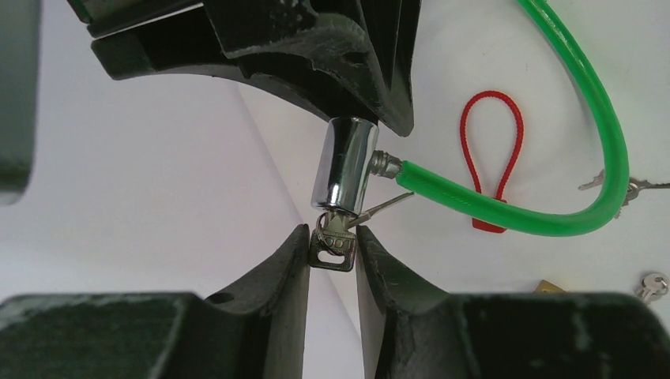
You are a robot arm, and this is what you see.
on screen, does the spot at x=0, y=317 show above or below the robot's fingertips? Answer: below
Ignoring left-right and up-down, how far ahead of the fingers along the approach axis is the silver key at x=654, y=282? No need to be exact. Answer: 3 cm
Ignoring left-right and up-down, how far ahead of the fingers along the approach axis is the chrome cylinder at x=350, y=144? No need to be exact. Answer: 2 cm
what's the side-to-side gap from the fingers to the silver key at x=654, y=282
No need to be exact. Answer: right: 26 cm
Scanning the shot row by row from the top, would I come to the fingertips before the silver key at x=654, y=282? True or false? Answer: true
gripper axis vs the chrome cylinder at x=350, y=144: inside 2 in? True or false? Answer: true
